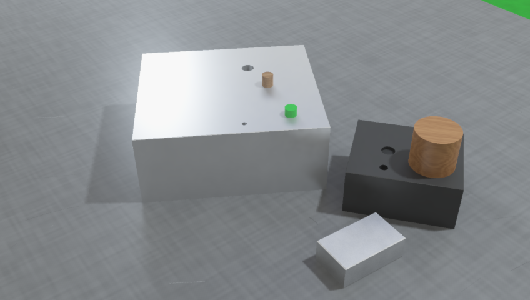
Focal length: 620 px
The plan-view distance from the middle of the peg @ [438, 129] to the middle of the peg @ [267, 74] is 186 mm.
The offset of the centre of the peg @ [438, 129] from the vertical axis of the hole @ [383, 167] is 47 mm.
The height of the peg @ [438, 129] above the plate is 40 mm.
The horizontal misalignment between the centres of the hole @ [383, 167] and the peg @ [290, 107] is 100 mm.
